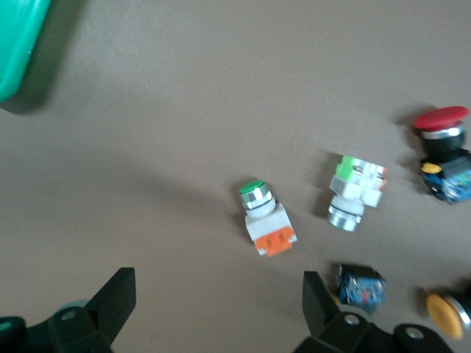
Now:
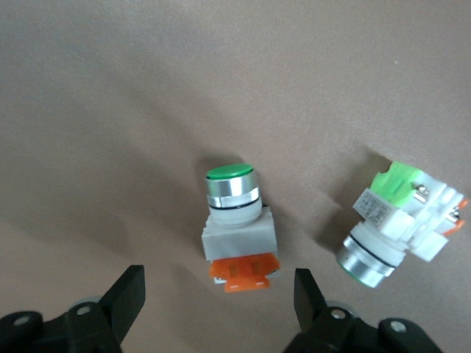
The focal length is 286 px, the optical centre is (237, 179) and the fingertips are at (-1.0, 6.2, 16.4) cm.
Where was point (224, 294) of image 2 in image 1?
[268, 258]
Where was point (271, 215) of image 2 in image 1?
[281, 205]
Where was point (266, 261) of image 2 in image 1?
[286, 232]
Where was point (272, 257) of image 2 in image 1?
[289, 228]
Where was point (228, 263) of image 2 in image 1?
[265, 239]
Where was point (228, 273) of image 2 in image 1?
[266, 245]
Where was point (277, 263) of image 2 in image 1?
[293, 232]
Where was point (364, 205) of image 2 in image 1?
[334, 185]
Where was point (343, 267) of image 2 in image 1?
[332, 224]
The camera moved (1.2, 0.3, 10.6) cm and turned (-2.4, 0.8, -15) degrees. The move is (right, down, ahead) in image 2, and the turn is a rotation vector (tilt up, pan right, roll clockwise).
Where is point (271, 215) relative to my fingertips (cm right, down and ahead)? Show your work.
In image 1: (281, 205)
Lens distortion: small, but the parallax is too slight for a reliable depth
Estimated depth: about 15.4 cm
Right of the camera = (x - centre x) * depth / focal length = (271 - 237) * 15.4 / 286 = 1.8 cm
Down from the camera = (y - centre y) * depth / focal length = (215 - 179) * 15.4 / 286 = 1.9 cm
From the fingertips = (right, down, depth) - fingertips = (1.8, 1.9, 15.4) - (-1.0, 6.2, 16.4) = (2.8, -4.3, -1.0) cm
Is that point where the fingertips would close? no
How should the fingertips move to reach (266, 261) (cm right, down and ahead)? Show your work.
In image 1: (286, 232)
Lens distortion: small
With the camera's turn undone = (286, 232) rotated by (2.4, -0.8, 15) degrees = (268, 230)
Disparity in y = 230 - 261 = -31 px
Pixels from centre = 230 - 179 = 51 px
Depth = (focal length * move down - pixels from centre * move ahead) / disparity = (286 * 0.3 - 51 * 10.6) / (-31) = (85.8 - 540.6) / (-31) = -454.8 / (-31) = 14.7 cm
Right of the camera = (x - centre x) * depth / focal length = (266 - 237) * 14.7 / 286 = 1.5 cm
Down from the camera = (y - centre y) * depth / focal length = (261 - 179) * 14.7 / 286 = 4.2 cm
From the fingertips = (right, down, depth) - fingertips = (1.5, 4.2, 14.7) - (-1.0, 6.2, 16.4) = (2.5, -2.0, -1.7) cm
Is that point where the fingertips would close? no
